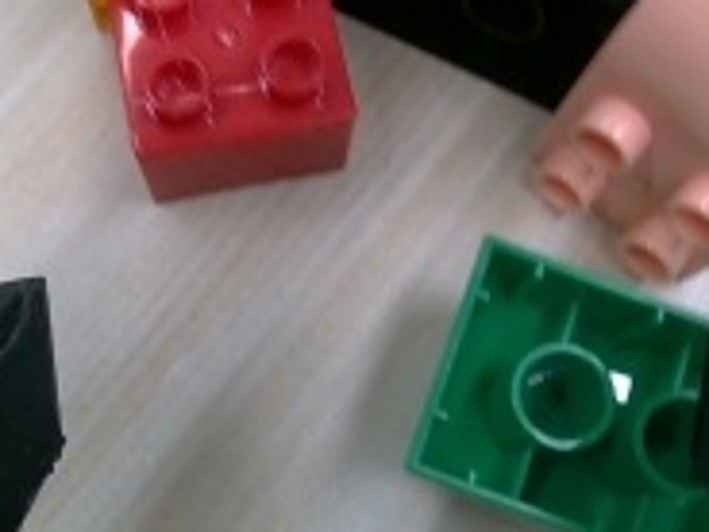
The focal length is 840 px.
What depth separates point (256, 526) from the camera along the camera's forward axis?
4.76 inches

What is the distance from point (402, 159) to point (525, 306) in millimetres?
36

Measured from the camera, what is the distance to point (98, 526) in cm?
11.9

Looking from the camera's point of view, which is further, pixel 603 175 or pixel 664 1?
pixel 603 175

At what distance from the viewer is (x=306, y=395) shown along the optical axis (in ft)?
0.415

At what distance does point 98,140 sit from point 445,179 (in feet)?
0.187

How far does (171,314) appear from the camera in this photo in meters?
0.128

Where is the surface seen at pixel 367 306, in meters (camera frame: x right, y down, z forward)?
(0.002, 0.006, 0.131)

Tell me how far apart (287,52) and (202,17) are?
0.013m

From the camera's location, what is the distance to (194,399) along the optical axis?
125 millimetres

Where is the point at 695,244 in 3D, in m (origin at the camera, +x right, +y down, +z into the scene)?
(0.045, -0.003, 0.115)

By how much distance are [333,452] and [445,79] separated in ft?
0.212

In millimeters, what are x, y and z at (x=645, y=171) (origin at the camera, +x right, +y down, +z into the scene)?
(40, -13, 119)

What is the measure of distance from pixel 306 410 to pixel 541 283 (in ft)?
0.131

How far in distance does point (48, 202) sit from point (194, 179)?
26 millimetres

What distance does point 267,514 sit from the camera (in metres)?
0.121

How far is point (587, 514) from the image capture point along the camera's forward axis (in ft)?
0.351

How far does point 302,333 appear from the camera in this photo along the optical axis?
129mm

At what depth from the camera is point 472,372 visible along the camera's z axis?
11.1cm

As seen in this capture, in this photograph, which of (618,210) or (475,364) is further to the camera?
(618,210)

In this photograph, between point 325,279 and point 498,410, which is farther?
point 325,279
